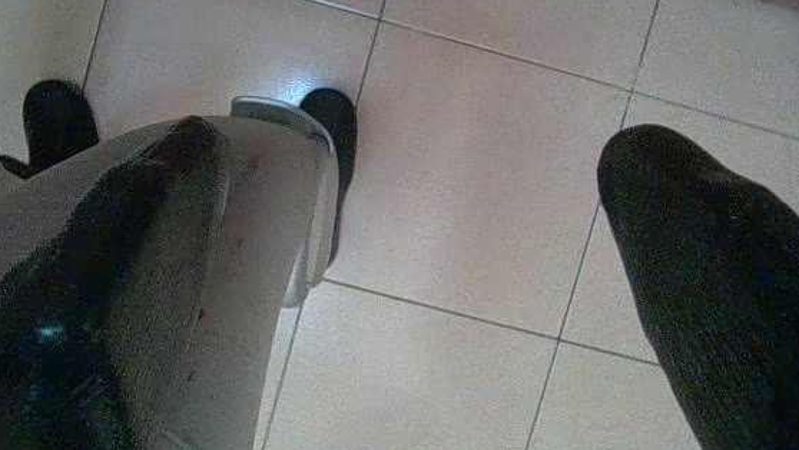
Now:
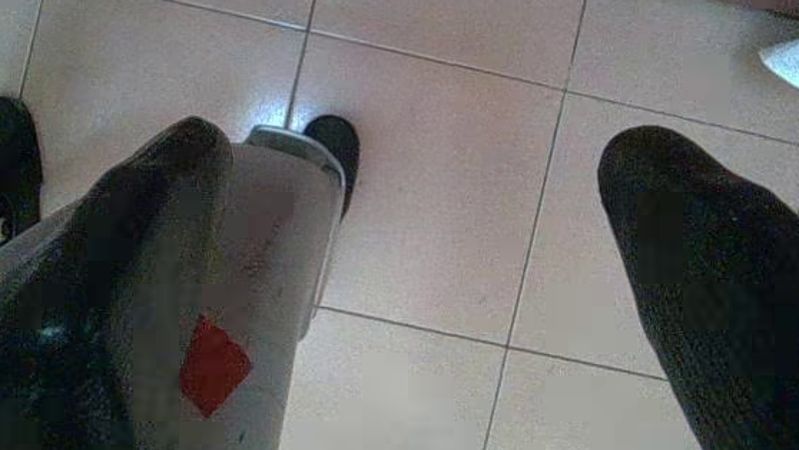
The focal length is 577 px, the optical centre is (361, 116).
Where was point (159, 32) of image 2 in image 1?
[229, 14]
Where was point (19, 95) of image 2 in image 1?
[84, 71]
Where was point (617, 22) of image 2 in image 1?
[688, 25]
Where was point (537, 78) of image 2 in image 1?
[605, 77]
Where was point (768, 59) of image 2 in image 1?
out of view
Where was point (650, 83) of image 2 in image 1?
[716, 88]
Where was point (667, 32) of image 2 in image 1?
[737, 37]
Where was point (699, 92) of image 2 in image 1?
[763, 99]
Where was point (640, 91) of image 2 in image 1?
[705, 95]
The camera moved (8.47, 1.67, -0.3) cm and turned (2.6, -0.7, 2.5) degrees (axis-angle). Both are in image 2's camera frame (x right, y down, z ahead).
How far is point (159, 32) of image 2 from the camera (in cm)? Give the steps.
In image 1: (229, 14)
Lens distortion: small
Corrected for the turn = (229, 14) rotated by (-2.6, 0.7, -2.5) degrees = (234, 47)
Disparity in x = 234 − 159 = 75 px
Pixels from centre = 234 − 361 = -127 px
Depth = (focal length × move right − pixels from centre × move ahead) ÷ disparity = (577 × 8.47 − (-127) × (-0.3)) ÷ 75 = (4887.19 − 38.1) ÷ 75 = 4849.09 ÷ 75 = 64.7 cm
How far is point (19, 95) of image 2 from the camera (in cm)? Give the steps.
In image 1: (84, 71)
Lens distortion: small
Corrected for the turn = (84, 71) rotated by (-2.6, 0.7, -2.5) degrees = (92, 109)
Disparity in x = 92 − 19 = 73 px
Pixels from centre = 92 − 361 = -269 px
Depth = (focal length × move right − pixels from centre × move ahead) ÷ disparity = (577 × 8.47 − (-269) × (-0.3)) ÷ 73 = (4887.19 − 80.7) ÷ 73 = 4806.49 ÷ 73 = 65.8 cm
